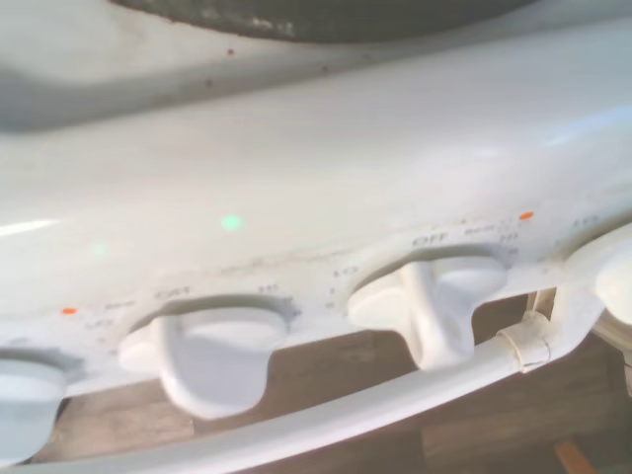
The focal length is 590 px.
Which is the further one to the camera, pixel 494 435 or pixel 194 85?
pixel 494 435

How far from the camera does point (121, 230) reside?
0.414ft

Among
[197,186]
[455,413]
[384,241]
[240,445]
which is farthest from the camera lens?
[455,413]

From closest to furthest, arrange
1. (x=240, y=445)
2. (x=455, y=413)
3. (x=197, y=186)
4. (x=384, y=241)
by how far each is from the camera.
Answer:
1. (x=197, y=186)
2. (x=384, y=241)
3. (x=240, y=445)
4. (x=455, y=413)

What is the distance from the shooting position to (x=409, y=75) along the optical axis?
12.7 centimetres

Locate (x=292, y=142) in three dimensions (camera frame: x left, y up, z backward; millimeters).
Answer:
(7, 21, -124)

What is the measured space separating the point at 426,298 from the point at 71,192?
9.1 centimetres

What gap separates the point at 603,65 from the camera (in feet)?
0.424

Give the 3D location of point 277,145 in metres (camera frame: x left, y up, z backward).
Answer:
(0.010, 0.020, -0.124)

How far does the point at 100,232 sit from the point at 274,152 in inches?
1.59

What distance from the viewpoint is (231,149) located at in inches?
4.84

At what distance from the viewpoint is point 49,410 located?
191 millimetres

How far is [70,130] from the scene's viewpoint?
0.123 meters

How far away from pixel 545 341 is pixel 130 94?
0.217 meters

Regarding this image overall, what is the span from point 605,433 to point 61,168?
45.41 inches

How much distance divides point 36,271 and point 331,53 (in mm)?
81

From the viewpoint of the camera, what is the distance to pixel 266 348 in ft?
0.604

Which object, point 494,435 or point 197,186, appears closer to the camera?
point 197,186

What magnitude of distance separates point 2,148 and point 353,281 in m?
0.097

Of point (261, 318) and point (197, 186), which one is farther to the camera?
point (261, 318)

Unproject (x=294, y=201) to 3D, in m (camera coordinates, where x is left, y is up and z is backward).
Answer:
(0.006, 0.008, -0.129)

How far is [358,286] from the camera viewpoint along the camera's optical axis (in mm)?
179

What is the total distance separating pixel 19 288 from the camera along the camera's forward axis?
5.29 inches
